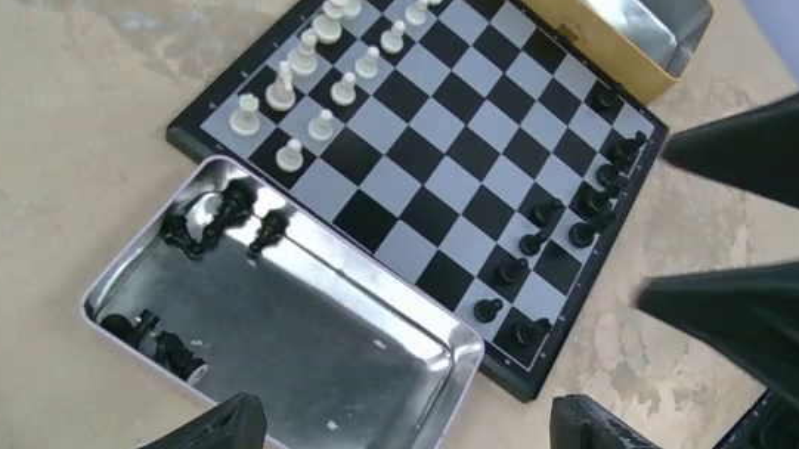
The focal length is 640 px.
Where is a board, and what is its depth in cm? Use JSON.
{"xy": [476, 133], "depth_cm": 45.7}
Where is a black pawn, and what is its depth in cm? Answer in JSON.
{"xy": [488, 306], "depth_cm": 41.4}
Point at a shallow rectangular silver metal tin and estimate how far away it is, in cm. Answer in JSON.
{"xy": [319, 336], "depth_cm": 38.7}
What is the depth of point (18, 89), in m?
0.359
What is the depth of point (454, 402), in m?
0.367
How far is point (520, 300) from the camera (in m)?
0.433
